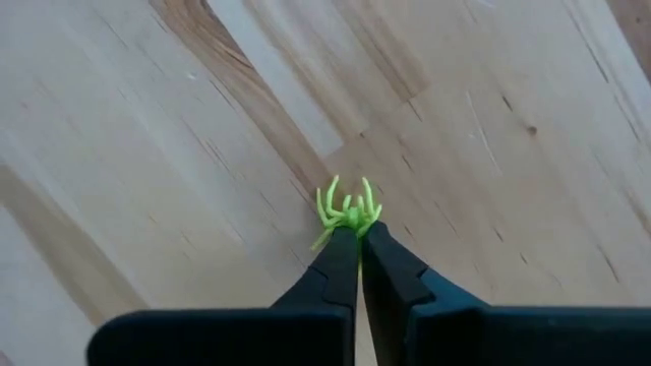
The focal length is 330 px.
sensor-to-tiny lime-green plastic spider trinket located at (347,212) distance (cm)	9.9
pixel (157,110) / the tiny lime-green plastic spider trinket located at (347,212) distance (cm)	6.5
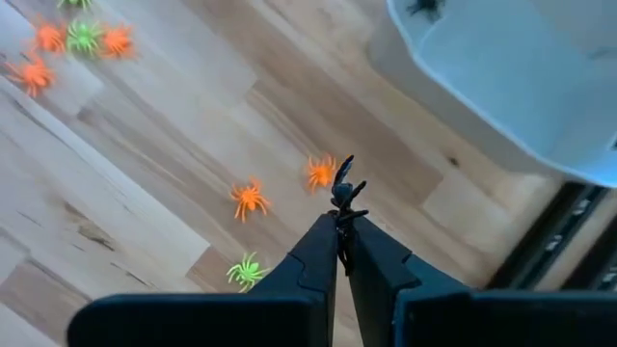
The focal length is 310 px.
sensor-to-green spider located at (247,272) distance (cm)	24.9
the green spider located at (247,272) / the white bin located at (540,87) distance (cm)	29.2
